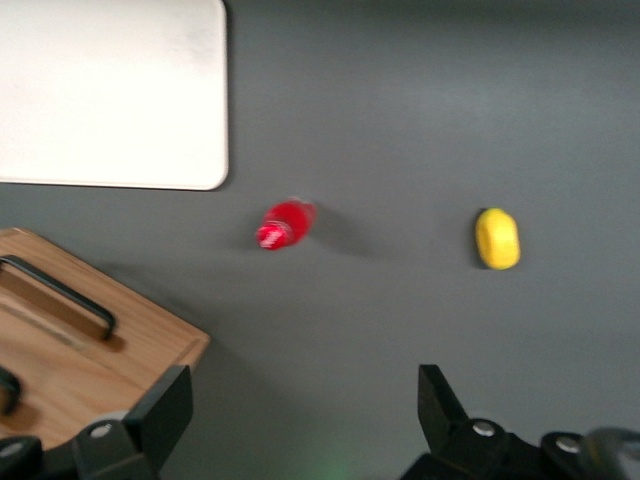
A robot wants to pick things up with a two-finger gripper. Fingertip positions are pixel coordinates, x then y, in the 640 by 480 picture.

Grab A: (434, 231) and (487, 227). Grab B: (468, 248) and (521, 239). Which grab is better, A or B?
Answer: B

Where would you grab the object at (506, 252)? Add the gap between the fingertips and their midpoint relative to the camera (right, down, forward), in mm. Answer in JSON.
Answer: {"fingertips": [[470, 242], [518, 237]], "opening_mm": 64, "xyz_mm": [232, 0, 524]}

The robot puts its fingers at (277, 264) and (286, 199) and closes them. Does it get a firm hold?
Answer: Yes

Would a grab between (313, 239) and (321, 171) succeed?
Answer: No

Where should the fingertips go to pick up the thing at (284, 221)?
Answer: [[276, 197], [289, 264]]

